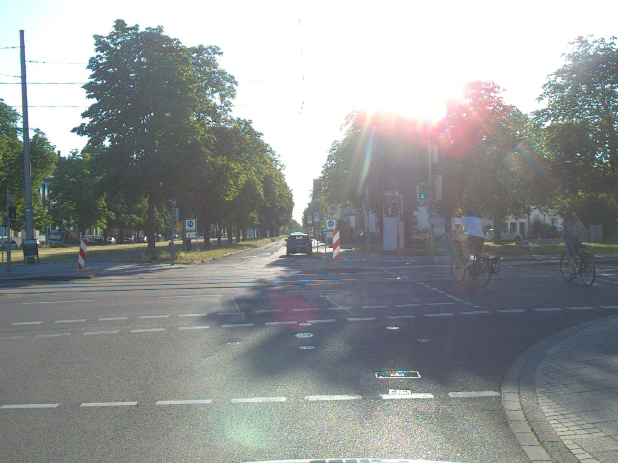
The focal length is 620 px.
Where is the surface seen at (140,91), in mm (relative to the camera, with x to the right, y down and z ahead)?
(-10530, -8351, 39276)

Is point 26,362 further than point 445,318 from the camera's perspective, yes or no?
No

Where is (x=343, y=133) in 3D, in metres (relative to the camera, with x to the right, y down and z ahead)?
(2.73, -7.33, 48.97)

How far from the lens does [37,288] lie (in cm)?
1759

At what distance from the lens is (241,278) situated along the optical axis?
762 inches

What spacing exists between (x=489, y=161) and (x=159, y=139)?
2041cm

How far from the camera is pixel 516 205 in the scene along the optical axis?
2144 inches

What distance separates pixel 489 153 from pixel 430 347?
91.5ft

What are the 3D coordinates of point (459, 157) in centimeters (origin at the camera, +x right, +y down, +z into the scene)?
(743, -351, 3065)

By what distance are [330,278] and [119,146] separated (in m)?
22.2

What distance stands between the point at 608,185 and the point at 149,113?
27.4 metres

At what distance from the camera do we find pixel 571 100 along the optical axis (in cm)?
3436

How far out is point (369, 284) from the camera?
1637 centimetres

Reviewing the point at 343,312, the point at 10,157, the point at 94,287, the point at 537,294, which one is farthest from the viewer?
the point at 10,157

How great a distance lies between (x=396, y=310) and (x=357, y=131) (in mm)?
35458

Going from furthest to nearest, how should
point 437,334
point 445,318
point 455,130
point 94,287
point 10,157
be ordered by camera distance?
point 10,157, point 455,130, point 94,287, point 445,318, point 437,334

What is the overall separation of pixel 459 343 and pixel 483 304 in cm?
375

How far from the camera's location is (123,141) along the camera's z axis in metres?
35.1

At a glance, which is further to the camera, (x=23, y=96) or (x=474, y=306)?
(x=23, y=96)

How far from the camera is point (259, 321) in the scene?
34.9 feet

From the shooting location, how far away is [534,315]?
10547 mm

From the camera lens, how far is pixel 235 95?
47.6m

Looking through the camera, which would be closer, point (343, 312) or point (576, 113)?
point (343, 312)
